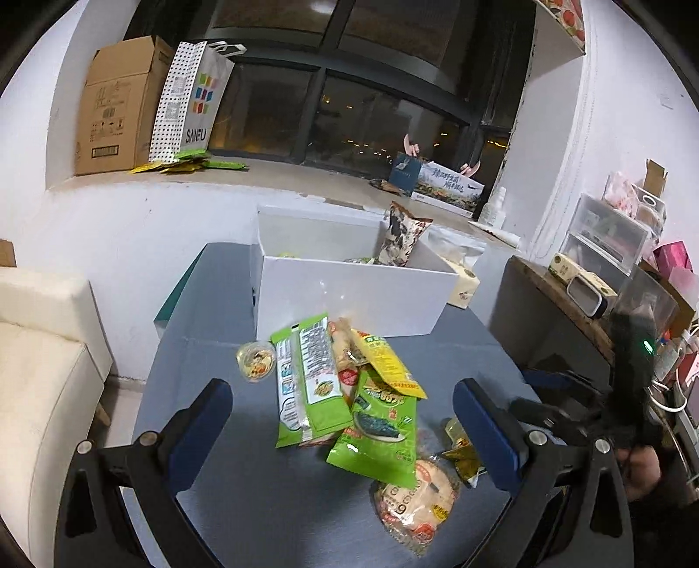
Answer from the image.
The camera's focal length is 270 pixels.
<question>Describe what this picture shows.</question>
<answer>A black gripper faces a grey table holding colourful snack packs and an open white box, with a windowsill, a pale seat and a cluttered shelf around it.</answer>
<question>What's the distance to the long green pack near <306, 384> from the camera position in cm?</question>
<answer>24.9 cm</answer>
<question>How far back from the lens is the dotted paper bag near <193, 101> in cm?</question>
<answer>53.0 cm</answer>
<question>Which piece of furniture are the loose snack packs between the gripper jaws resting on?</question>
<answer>Table</answer>
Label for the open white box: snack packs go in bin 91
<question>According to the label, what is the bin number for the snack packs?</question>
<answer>The snack packs go in bin 91.</answer>
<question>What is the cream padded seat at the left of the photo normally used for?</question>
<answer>It is normally used for sitting on.</answer>
<question>Is the separation between the white box near <349, 293> and the camera under 60 cm? Answer yes or no.</question>
<answer>Yes</answer>
